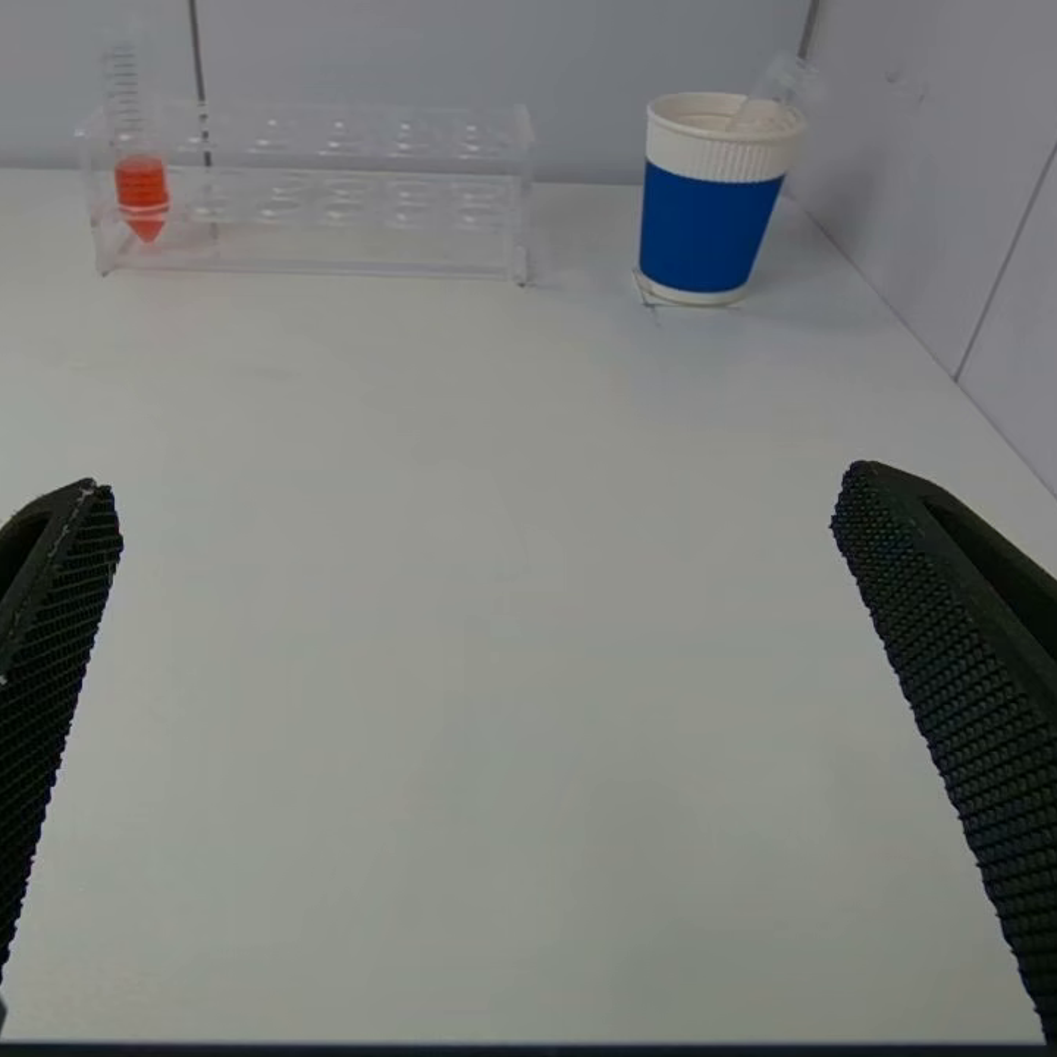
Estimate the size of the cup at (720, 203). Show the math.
True size ≈ 11.0 cm
Endpoints: (714, 304), (728, 93)
Size in the image = √((728 − 714)² + (304 − 93)²) = 211 px
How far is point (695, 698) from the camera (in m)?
0.29
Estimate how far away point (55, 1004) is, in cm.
21.2
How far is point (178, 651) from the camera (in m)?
0.30
